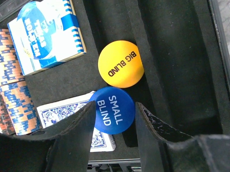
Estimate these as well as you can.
Of the blue-backed deck at (x=65, y=112) and the blue SMALL BLIND button at (x=113, y=114), which is a longer way from the camera?

The blue-backed deck

Quick check: how far is the blue-backed deck at (x=65, y=112) from the blue SMALL BLIND button at (x=113, y=114) (centimeters)?

Roughly 6.3 cm

If I'm looking through this camera, how far away is the orange BIG BLIND button at (x=120, y=64) (centimeters)?

Roughly 15.5 cm

Judge whether pixel (x=13, y=63) lies more than 8 cm away from the camera. Write 1 for yes and 0 for no.

1

distance camera the blue card box at (x=47, y=34)
Measure in centimeters.

Roughly 16.2 cm

